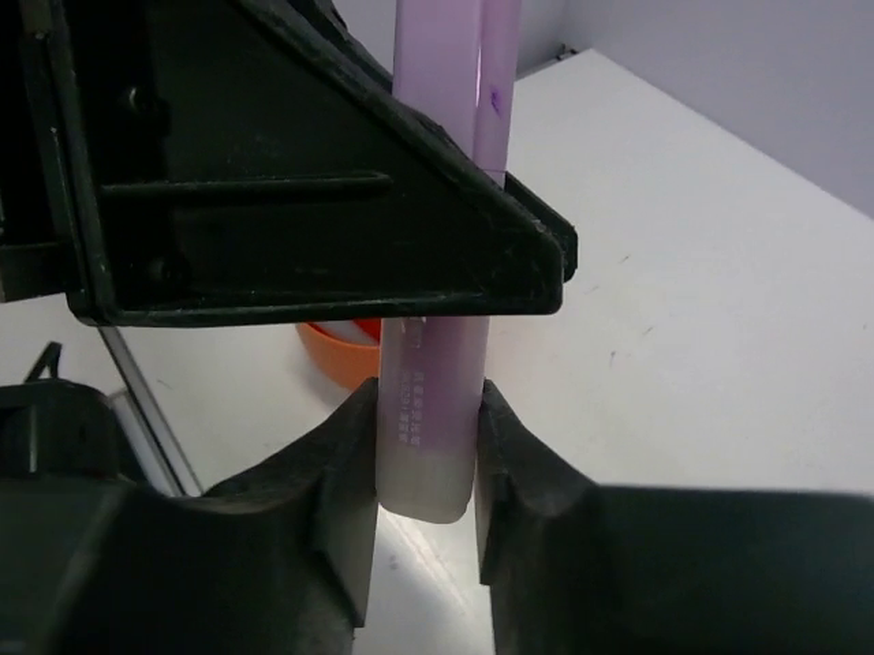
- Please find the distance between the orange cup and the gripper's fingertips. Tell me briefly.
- It measures 24.5 centimeters.
